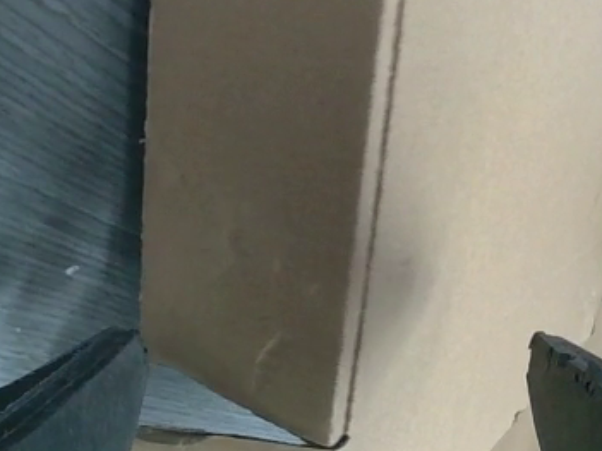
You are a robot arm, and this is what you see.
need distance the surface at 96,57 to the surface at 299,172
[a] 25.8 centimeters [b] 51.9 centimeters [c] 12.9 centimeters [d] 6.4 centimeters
d
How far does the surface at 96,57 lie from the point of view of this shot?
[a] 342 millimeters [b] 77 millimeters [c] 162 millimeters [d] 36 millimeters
c
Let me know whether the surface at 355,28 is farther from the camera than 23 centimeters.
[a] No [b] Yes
a
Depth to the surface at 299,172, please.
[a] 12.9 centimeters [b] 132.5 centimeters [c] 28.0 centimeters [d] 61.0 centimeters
a
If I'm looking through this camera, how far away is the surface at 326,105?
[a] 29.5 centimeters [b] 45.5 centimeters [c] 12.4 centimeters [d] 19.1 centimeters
c
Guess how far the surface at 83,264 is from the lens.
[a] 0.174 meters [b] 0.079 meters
a
